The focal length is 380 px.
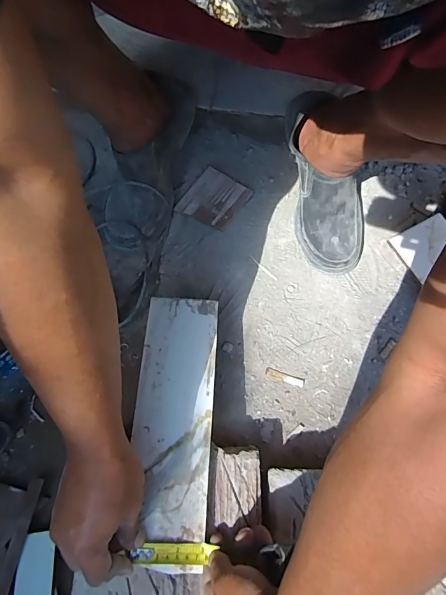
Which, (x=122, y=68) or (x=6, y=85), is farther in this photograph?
(x=122, y=68)

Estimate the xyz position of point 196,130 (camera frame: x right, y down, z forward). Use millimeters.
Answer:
(-43, -274, 622)

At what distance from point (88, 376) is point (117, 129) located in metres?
0.350

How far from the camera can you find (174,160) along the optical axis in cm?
59.7

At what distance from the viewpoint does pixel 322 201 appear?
1.775 ft

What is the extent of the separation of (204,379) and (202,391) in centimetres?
1.4

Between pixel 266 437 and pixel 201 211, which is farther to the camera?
pixel 201 211

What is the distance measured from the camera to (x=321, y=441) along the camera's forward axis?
1.680 feet

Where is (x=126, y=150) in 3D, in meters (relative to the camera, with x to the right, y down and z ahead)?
(-0.133, -0.203, 0.523)

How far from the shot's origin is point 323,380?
54.2cm

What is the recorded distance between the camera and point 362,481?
21.1 centimetres

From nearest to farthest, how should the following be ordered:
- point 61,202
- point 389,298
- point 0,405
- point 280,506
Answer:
point 61,202
point 280,506
point 0,405
point 389,298

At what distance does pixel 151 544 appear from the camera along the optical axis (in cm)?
38.8

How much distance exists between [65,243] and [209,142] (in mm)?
463

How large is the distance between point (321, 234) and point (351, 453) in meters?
0.392

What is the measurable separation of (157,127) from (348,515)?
20.10 inches

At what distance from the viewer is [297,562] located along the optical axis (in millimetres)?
251

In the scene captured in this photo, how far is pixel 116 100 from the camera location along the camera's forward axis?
19.06 inches

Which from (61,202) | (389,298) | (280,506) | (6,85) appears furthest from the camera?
(389,298)

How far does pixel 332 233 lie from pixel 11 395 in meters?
0.493

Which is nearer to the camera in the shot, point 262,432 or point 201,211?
point 262,432

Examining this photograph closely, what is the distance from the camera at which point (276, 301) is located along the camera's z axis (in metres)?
0.575

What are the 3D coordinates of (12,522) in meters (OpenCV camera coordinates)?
(-0.254, 0.272, 0.457)
